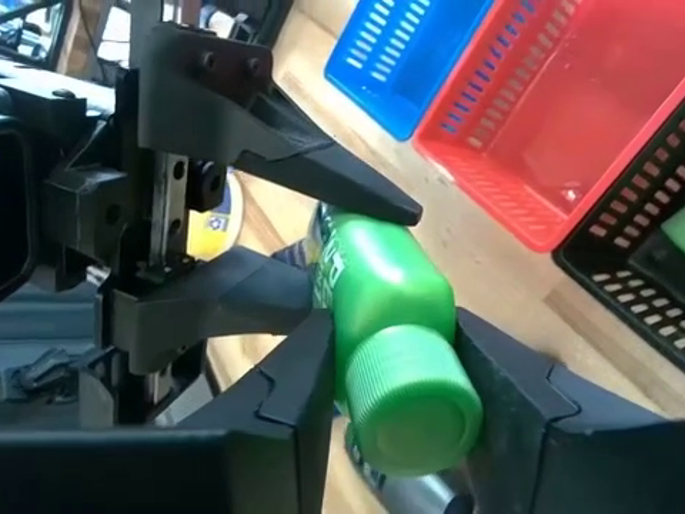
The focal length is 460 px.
Guess how far the surface at column 227, row 291 is from the lens. Measure in cm. Roughly is fine. Say it as you would aloud. fifteen centimetres
The surface at column 670, row 274 from the surface at column 24, row 46, distance, in cm? Roughly is fine. Say it as you would aloud. one hundred eighty-six centimetres
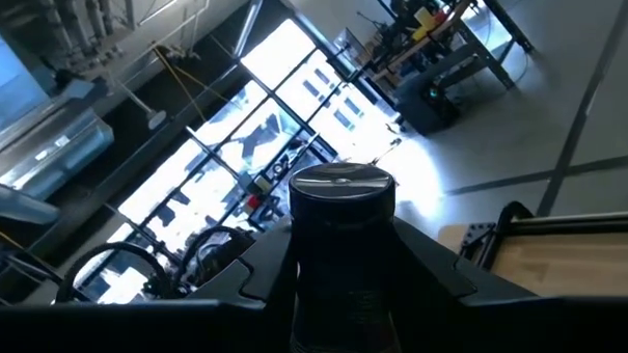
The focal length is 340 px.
Guess how far the surface at column 427, row 142 is from the lens. Measure in cm. Roughly is fine. Say it as you would aloud. three hundred forty-eight centimetres
The surface at column 371, row 35 from the surface at column 110, row 181, distance, in cm? Roughly is fine. Say it as you would aloud. three hundred forty-six centimetres
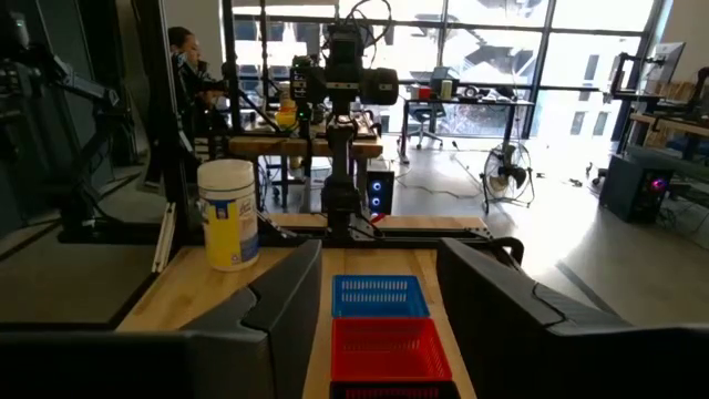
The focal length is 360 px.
Guess how far the surface at column 588, row 268 is from the lens. Measure in cm. Roughly is fine. Say it as you would aloud. two hundred thirty centimetres
The surface at column 343, row 299 from the surface at column 429, row 136, distance, in cm? Roughly is fine. Say it as you would aloud. four hundred three centimetres
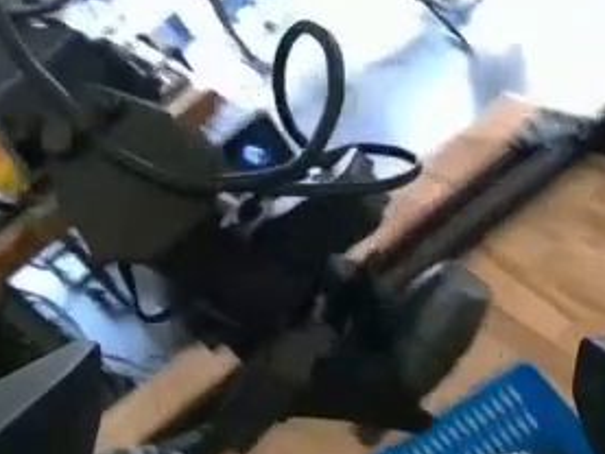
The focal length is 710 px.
Guess how far the surface at column 245, row 151 is from the lens. Measure in cm. Roughly is fine. Say it as you would aloud. two hundred forty-six centimetres
The surface at column 12, row 236 from the surface at column 9, row 422, distance, in cm? Roughly is fine. Say it as you would aloud. one hundred fifty-eight centimetres
